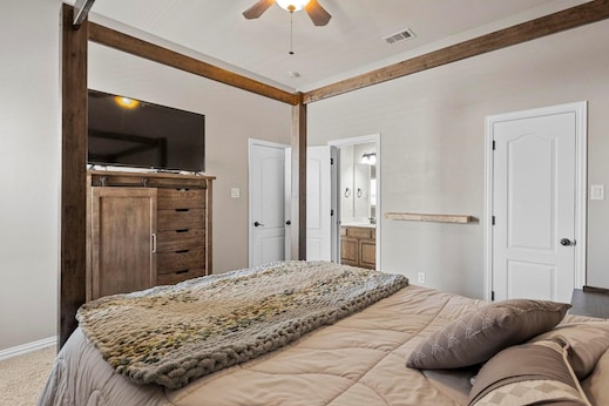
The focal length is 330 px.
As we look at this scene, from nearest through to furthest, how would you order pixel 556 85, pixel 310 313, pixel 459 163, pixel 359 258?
pixel 310 313, pixel 556 85, pixel 459 163, pixel 359 258

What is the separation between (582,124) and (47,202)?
14.8 feet

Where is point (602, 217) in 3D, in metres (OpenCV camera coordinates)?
(2.40, 0.12, 2.63)

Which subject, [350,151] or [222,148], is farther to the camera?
[350,151]

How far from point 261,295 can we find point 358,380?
2.72 feet

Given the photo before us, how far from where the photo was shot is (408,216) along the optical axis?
379 centimetres

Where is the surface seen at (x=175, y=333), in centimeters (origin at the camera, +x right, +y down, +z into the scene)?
(-45, 45, 117)

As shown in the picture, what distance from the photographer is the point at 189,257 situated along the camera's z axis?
11.2 feet

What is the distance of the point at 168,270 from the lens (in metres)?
3.25

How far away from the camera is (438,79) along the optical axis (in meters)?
3.60

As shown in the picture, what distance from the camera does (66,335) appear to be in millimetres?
1726

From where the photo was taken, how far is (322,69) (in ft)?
14.3

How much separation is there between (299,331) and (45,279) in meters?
2.70

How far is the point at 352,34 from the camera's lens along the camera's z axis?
3389mm

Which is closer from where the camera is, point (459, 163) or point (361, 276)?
point (361, 276)

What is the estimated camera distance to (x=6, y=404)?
2052 mm

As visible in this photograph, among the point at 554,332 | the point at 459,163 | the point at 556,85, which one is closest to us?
the point at 554,332

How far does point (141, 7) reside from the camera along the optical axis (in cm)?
299

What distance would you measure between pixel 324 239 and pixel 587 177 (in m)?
2.96

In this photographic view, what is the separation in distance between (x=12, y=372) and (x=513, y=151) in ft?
14.5

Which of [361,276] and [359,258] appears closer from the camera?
[361,276]

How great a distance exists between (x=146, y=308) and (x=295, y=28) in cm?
291

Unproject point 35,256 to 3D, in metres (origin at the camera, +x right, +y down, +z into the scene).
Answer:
(-2.21, 0.44, 2.79)
